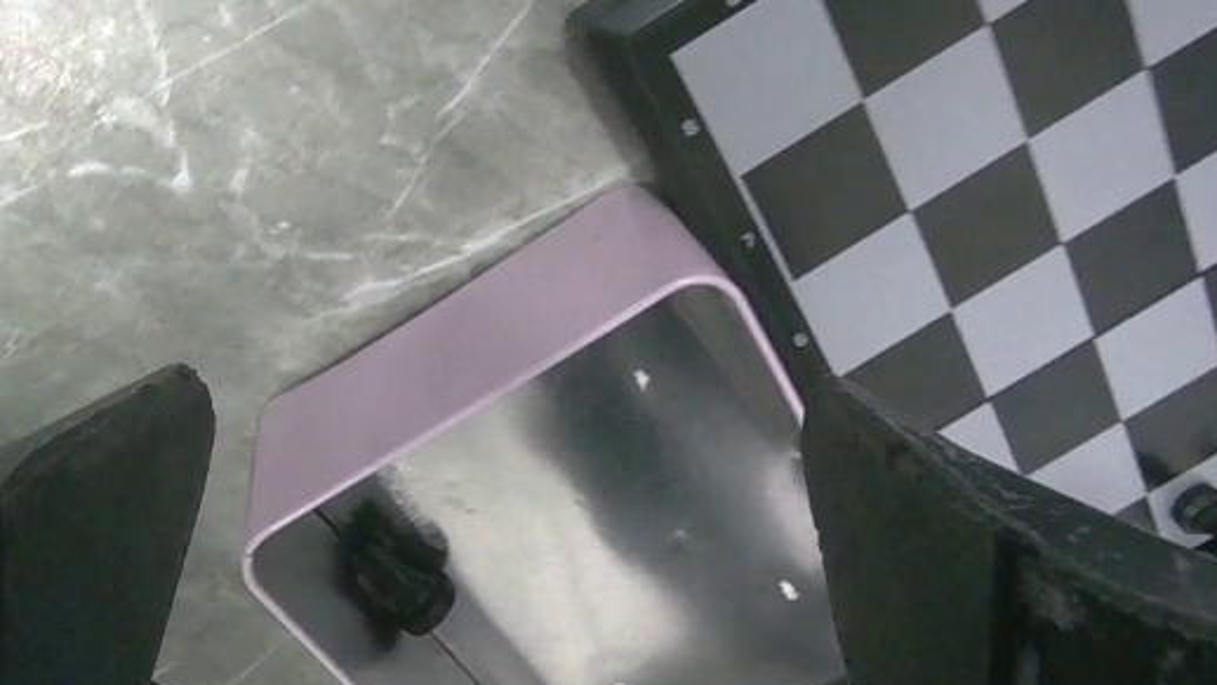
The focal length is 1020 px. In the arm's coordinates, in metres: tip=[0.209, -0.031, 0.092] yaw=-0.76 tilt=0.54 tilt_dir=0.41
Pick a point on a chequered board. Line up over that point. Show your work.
Chequered board: pixel (1124, 121)
Where the gripper would land: (429, 196)
Offset right in the image ≈ 0.161 m
Offset up in the image ≈ 0.015 m
Image right, in the arm's axes = (cos(yaw), sin(yaw)) = (cos(-0.76), sin(-0.76)) = (0.725, -0.689)
Image up, in the arm's axes = (-sin(yaw), cos(yaw)) = (0.689, 0.725)
Move = offset right · image right + offset up · image up = 0.161 · (0.725, -0.689) + 0.015 · (0.689, 0.725) = (0.127, -0.100) m
Target = tip + move = (0.209, -0.031) + (0.127, -0.100) = (0.336, -0.131) m
Distance to move = √(0.127² + (-0.100)²) = 0.162 m
Lined up before the move (within 0.02 m)? 0.162 ≥ 0.02, so no
